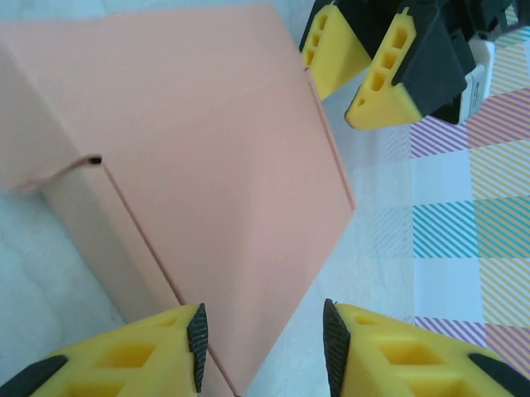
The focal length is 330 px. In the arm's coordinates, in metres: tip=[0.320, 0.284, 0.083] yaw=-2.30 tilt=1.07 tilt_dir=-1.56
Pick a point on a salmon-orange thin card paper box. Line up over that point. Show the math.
Salmon-orange thin card paper box: pixel (216, 202)
Spot straight below the gripper: (128, 303)
Gap right in the image: about 0.009 m
Gap up in the image: about 0.040 m
Image right, in the arm's axes = (cos(yaw), sin(yaw)) = (cos(-2.30), sin(-2.30)) = (-0.666, -0.746)
Image up, in the arm's axes = (-sin(yaw), cos(yaw)) = (0.746, -0.666)
Move = gap right * image right + gap up * image up = 0.009 * (-0.666, -0.746) + 0.040 * (0.746, -0.666) = (0.024, -0.033) m
New position = tip + move = (0.320, 0.284) + (0.024, -0.033) = (0.344, 0.251) m
Length of the move = sqrt(0.024^2 + (-0.033)^2) = 0.041 m
Lined up before moving (within 0.02 m)? 0.041 >= 0.02, so no
